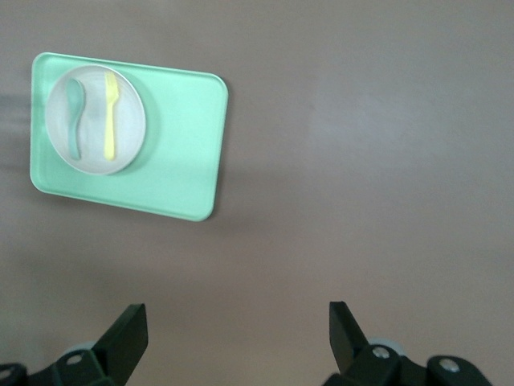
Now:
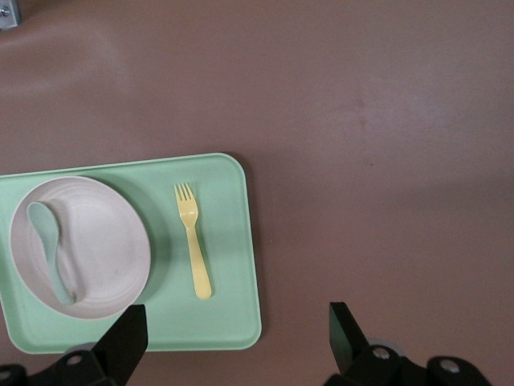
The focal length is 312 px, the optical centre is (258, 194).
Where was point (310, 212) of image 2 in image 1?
[264, 136]
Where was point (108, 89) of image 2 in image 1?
[148, 12]
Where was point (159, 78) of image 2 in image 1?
[186, 14]
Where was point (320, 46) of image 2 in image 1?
[300, 22]
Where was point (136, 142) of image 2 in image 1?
[158, 55]
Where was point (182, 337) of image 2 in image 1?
[150, 206]
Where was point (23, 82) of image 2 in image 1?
out of view
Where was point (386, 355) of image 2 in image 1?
on the gripper
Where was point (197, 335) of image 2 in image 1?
[161, 207]
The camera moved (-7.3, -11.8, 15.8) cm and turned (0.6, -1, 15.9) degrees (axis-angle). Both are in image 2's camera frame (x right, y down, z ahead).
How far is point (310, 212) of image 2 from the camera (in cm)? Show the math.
Same point in image 1: (264, 136)
Lens distortion: small
Corrected for the turn = (264, 136) rotated by (-0.6, 1, -15.9) degrees = (254, 139)
Parallax in y = 139 − 212 = -73 px
Pixels from centre = 139 − 194 = -55 px
Depth = (focal length × move down − pixels from centre × move ahead) / parallax = (312 × (-11.8) − (-55) × 15.8) / (-73) = (-3681.6 − (-869)) / (-73) = -2812.6 / (-73) = 38.5 cm
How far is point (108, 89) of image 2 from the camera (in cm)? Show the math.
Same point in image 1: (148, 12)
Lens distortion: small
Corrected for the turn = (148, 12) rotated by (-0.6, 1, -15.9) degrees = (110, 53)
Parallax in y = 53 − 89 = -36 px
Pixels from centre = 53 − 194 = -141 px
Depth = (focal length × move down − pixels from centre × move ahead) / parallax = (312 × (-11.8) − (-141) × 15.8) / (-36) = (-3681.6 − (-2227.8)) / (-36) = -1453.8 / (-36) = 40.4 cm
